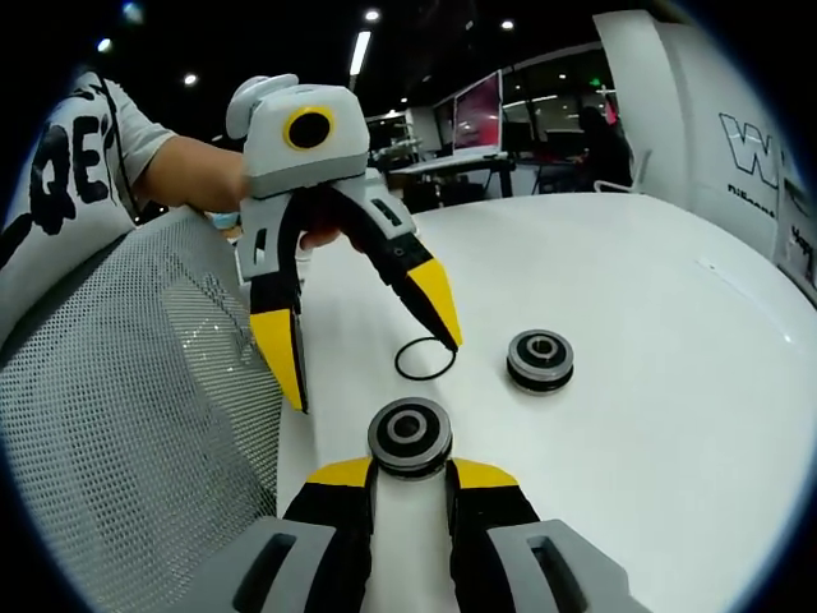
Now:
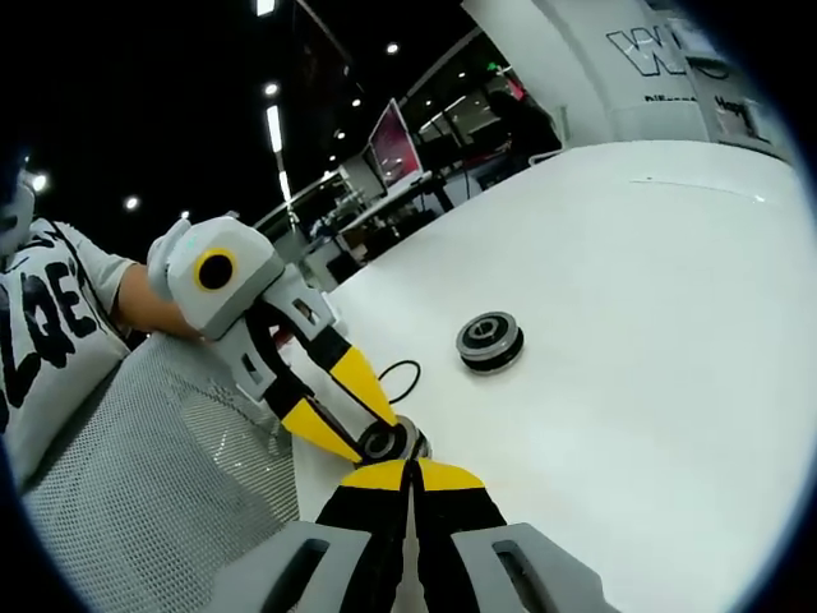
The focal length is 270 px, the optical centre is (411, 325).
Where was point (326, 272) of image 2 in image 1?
hidden
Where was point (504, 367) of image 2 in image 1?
[547, 393]
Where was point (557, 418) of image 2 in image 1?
[584, 467]
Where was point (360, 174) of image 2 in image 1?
[424, 124]
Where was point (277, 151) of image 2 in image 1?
[354, 74]
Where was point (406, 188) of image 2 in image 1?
[477, 158]
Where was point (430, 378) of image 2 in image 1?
[465, 372]
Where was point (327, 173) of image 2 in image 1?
[392, 111]
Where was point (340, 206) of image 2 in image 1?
[393, 146]
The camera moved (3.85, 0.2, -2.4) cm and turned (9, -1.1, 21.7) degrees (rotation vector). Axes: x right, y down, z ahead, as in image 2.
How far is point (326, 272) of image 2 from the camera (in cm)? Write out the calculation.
Match in image 1: hidden, so can't triangulate
Depth by eye ≈ 338.8 cm
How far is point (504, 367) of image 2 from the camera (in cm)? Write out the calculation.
Match in image 1: (547, 393)
Lens distortion: too large to triangulate
Depth by eye ≈ 15.9 cm
